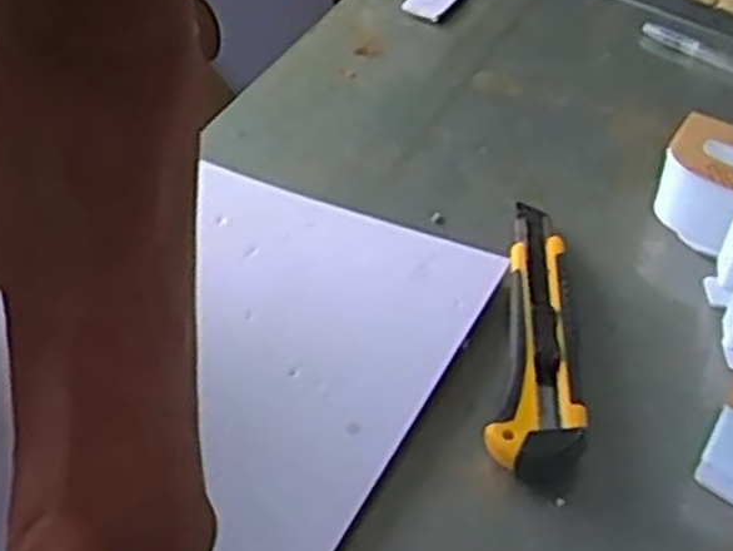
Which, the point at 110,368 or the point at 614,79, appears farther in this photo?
the point at 614,79

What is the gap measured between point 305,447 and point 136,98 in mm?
199

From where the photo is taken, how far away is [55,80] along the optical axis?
27.9 centimetres

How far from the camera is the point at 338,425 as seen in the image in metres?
0.434

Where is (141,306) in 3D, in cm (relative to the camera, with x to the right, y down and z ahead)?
(-6.3, 0.9, 27.9)

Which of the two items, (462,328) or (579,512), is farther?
(462,328)

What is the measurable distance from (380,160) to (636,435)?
219 mm

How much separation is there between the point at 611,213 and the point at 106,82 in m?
0.323

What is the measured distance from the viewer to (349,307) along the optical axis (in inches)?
19.01

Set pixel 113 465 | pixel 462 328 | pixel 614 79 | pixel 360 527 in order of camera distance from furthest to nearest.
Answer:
pixel 614 79 → pixel 462 328 → pixel 360 527 → pixel 113 465

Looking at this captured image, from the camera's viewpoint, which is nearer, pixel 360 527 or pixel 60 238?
pixel 60 238

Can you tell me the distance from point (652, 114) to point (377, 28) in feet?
0.656

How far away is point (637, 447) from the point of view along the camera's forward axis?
430 mm

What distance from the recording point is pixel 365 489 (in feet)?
1.356

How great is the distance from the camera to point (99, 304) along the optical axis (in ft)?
0.892

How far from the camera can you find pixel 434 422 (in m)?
0.437

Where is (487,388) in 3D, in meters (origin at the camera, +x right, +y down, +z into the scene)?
(0.055, 0.051, 0.437)

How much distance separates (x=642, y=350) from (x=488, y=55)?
260mm

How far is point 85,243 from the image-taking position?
0.903 feet

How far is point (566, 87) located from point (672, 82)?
0.073m

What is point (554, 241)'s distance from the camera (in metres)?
0.492

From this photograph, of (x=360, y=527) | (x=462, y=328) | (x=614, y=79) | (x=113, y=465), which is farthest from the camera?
(x=614, y=79)

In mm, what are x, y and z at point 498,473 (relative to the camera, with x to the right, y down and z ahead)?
(57, 86, 417)
